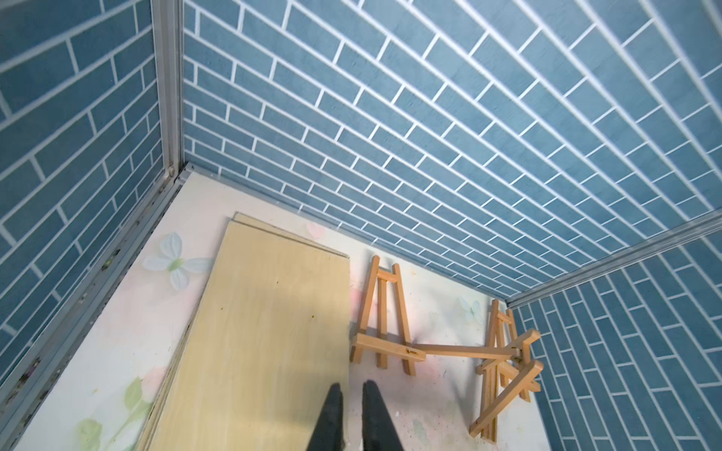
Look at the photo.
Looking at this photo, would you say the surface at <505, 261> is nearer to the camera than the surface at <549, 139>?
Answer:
No.
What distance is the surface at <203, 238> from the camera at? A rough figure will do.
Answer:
Approx. 534 mm.
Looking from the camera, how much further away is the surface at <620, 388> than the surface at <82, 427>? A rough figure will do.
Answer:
Approx. 366 mm.
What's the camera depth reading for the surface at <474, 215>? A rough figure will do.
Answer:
Approx. 693 mm.
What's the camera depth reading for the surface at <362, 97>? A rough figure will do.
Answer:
Approx. 481 mm.
